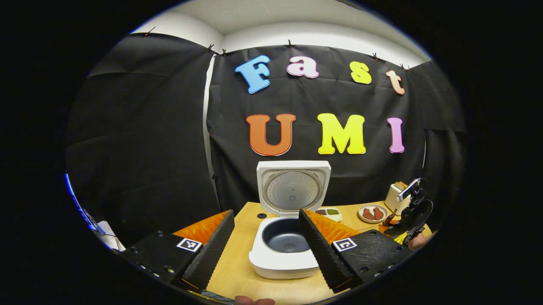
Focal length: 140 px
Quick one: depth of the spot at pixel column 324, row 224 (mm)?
102 mm
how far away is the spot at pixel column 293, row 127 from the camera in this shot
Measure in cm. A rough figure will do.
80 cm
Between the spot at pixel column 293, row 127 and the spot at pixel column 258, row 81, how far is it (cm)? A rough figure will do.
43 cm
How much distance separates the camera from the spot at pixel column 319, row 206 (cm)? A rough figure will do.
43 cm
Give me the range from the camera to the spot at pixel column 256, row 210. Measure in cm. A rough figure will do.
70 cm
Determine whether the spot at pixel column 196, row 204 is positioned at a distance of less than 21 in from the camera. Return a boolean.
False
